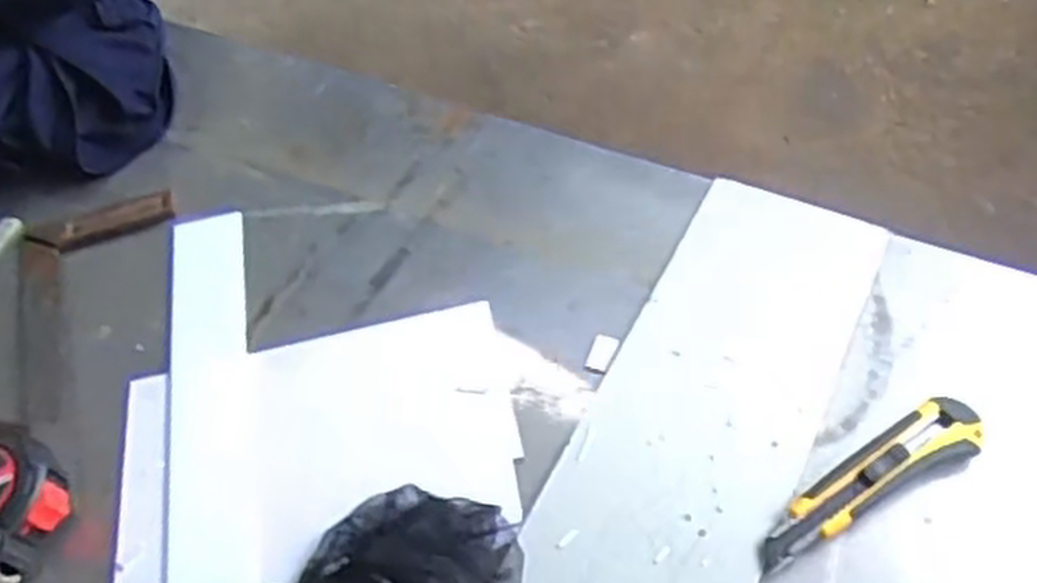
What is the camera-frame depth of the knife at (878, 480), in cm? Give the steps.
Edge pixels: (758, 549), (980, 418)
True size across the view ≈ 15.8 cm
Apparent size = sqrt((980 - 758)^2 + (549 - 418)^2) = 258 px
Focal length ≈ 1020 px
Distance from the camera = focal length * true size / apparent size = 1020 * 15.8 / 258 = 62.5 cm
